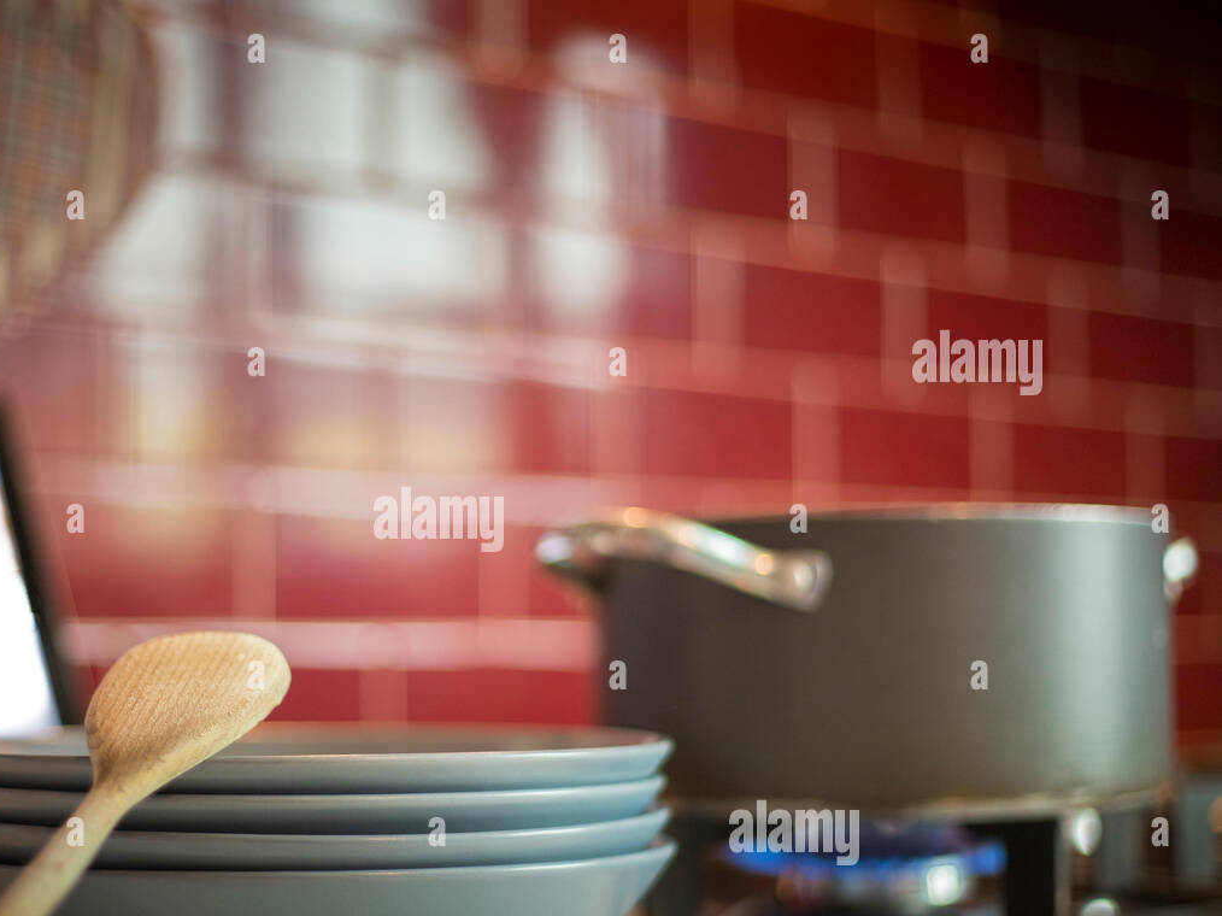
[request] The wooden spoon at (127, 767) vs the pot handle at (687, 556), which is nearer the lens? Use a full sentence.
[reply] Between the wooden spoon at (127, 767) and the pot handle at (687, 556), the one more in the foreground is the wooden spoon.
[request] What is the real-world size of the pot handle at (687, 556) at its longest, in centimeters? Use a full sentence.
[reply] End to end, the pot handle at (687, 556) spans about 12.3 centimeters.
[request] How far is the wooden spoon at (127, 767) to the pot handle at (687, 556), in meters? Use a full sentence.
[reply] Taking depth into account, the wooden spoon at (127, 767) and the pot handle at (687, 556) are 0.321 meters apart.
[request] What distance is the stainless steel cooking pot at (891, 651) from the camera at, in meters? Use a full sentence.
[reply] The stainless steel cooking pot at (891, 651) appears at a camera distance of 1.036 meters.
